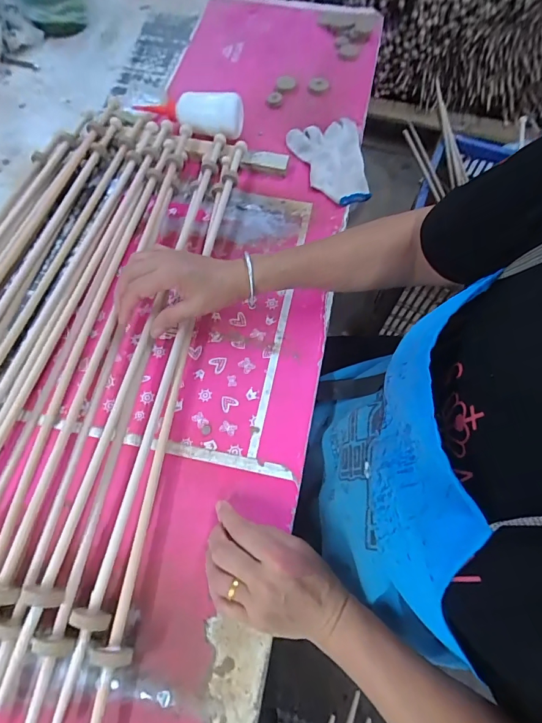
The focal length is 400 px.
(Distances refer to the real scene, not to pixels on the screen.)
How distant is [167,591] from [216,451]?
142 millimetres

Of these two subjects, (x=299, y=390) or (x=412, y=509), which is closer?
(x=412, y=509)

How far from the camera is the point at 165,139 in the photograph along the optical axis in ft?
1.960

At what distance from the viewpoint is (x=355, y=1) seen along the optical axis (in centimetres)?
118.0

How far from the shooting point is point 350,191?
1.923 feet

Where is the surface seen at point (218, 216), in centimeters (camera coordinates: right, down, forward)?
(-7.6, -20.8, 57.0)

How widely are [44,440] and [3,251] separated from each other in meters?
0.285

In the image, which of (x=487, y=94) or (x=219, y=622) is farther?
(x=487, y=94)

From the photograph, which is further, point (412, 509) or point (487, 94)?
point (487, 94)

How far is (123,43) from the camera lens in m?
0.737

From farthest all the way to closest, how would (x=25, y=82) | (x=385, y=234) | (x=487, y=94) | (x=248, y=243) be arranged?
(x=487, y=94) → (x=25, y=82) → (x=248, y=243) → (x=385, y=234)

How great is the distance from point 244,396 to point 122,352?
163mm

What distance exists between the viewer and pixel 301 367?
0.486 m

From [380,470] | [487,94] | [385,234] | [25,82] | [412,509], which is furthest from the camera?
[487,94]

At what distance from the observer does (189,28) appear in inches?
29.43

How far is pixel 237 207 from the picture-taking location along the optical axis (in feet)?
1.907

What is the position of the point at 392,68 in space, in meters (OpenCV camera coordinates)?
(0.411, -0.992, 1.342)

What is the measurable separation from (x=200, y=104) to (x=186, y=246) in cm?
22.8

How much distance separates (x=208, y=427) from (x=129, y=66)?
2.267 ft

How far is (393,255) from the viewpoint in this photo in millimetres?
439

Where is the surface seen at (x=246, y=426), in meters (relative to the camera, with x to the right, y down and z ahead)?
(-0.028, 0.075, 0.455)

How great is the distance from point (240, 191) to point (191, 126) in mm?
133

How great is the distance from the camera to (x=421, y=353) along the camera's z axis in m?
0.276
